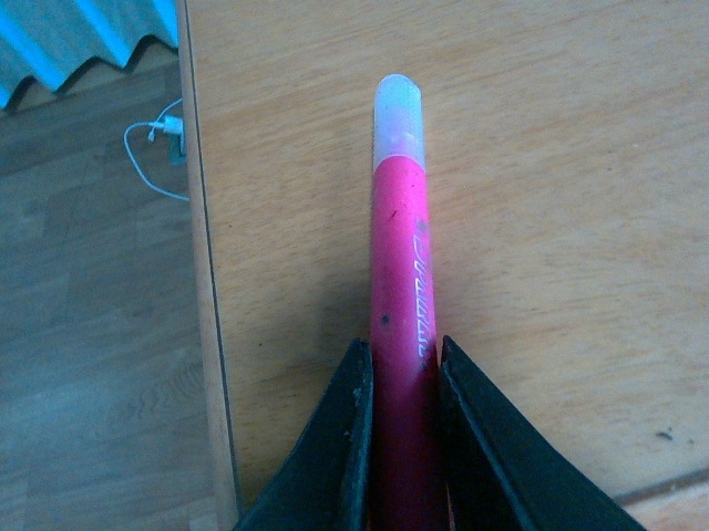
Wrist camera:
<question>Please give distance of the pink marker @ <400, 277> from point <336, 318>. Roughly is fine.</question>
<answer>3cm.</answer>
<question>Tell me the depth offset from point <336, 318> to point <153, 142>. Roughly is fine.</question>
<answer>85cm.</answer>
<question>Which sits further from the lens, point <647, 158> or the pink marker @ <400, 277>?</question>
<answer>Point <647, 158>.</answer>
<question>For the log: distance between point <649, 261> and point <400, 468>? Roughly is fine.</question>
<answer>9cm.</answer>
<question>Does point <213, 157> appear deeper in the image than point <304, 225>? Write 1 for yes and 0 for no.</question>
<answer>1</answer>
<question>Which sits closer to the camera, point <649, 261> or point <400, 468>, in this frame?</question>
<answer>Point <400, 468>.</answer>
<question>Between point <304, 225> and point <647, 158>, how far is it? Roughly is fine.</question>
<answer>11cm.</answer>
